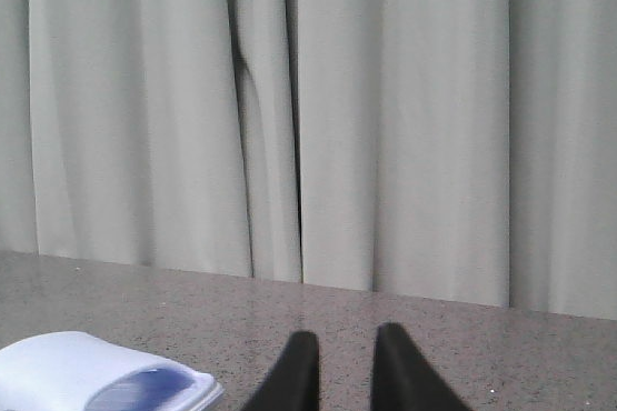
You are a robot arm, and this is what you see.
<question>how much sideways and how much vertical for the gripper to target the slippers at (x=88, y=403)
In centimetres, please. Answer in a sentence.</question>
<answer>The planar move that aligns the end effector with the slippers at (x=88, y=403) is 13cm left and 11cm down.</answer>
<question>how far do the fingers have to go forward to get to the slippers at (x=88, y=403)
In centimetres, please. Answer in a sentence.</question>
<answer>In the pointing direction, the distance still to close between the jaws and the slippers at (x=88, y=403) is 12cm.</answer>
